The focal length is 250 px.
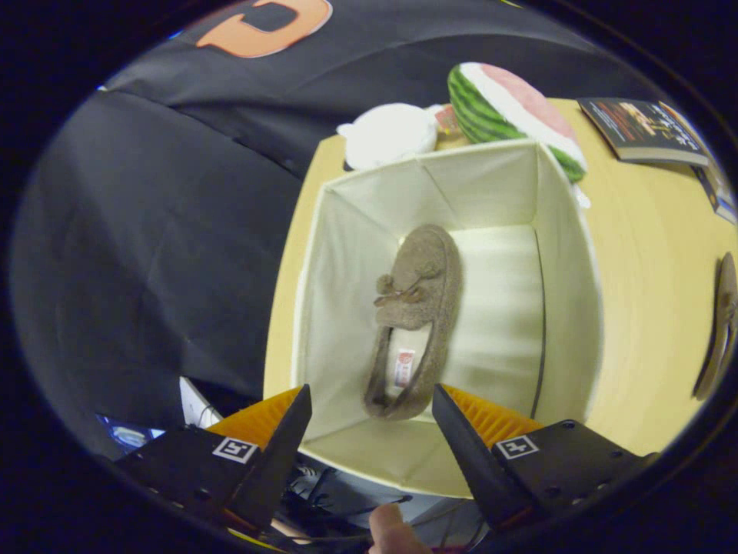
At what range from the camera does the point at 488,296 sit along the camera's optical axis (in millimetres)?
256

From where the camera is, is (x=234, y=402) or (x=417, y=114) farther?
(x=234, y=402)

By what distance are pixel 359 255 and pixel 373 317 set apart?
0.254 feet

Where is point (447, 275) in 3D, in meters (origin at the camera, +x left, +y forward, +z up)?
(-0.075, 0.231, 0.002)

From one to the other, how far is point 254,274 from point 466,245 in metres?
0.789

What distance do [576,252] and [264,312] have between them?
3.267 ft

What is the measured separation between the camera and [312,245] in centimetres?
19.8

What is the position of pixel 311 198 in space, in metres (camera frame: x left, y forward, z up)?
(0.133, 0.537, 0.206)

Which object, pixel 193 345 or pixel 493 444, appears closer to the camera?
pixel 493 444

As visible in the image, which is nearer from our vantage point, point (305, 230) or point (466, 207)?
point (466, 207)

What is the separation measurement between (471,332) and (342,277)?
15.7cm

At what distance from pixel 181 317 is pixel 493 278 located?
95.6cm

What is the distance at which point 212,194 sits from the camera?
26.02 inches

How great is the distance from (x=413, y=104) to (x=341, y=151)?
250mm

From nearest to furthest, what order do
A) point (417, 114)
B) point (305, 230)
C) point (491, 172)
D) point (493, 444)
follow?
point (493, 444)
point (491, 172)
point (417, 114)
point (305, 230)

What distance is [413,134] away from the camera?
0.294m

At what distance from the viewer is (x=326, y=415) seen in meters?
0.185

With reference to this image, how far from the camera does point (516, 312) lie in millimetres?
232

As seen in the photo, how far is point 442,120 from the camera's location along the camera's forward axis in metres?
0.309

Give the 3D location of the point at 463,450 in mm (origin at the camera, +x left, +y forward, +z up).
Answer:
(-40, 75, -86)

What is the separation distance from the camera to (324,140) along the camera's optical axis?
2.099ft

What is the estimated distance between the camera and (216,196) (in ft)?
2.210

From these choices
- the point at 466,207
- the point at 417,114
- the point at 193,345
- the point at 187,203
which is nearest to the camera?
the point at 466,207
